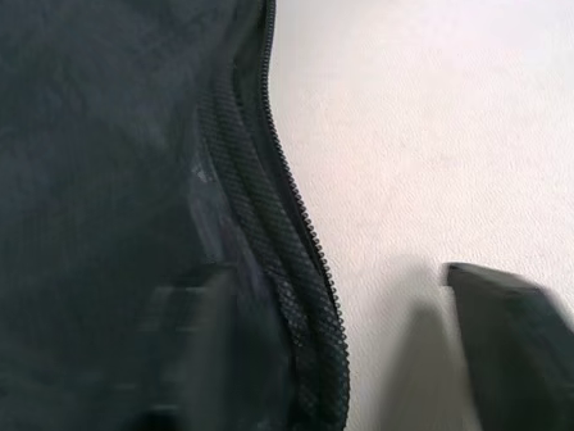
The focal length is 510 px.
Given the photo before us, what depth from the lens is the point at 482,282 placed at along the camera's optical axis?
0.287ft

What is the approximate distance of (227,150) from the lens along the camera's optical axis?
119mm

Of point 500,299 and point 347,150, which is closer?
point 500,299

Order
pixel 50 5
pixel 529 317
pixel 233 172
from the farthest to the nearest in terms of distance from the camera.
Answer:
pixel 50 5, pixel 233 172, pixel 529 317

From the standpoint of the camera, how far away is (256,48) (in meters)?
0.147

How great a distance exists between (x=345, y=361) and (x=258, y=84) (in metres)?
0.078

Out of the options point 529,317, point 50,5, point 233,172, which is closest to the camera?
point 529,317

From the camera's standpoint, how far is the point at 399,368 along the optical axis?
0.106 m

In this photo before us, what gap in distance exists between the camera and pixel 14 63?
158 mm

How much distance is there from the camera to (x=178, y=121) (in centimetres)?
13.4

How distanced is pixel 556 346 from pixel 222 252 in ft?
0.217

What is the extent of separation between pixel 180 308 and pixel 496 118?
100mm

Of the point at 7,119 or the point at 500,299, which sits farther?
the point at 7,119

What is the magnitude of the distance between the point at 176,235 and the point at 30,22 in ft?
0.321

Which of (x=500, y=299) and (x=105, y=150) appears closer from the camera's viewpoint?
(x=500, y=299)

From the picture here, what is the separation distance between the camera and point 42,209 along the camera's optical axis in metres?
0.136

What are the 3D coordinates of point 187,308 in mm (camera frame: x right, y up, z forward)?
(-14, -14, 74)

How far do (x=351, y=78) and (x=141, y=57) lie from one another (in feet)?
0.201

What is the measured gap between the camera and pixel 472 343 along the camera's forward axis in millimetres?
89

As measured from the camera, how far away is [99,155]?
14.0cm

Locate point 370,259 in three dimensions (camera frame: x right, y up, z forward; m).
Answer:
(0.020, -0.010, 0.118)

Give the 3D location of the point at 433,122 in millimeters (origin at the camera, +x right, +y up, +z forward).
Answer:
(39, 25, 134)
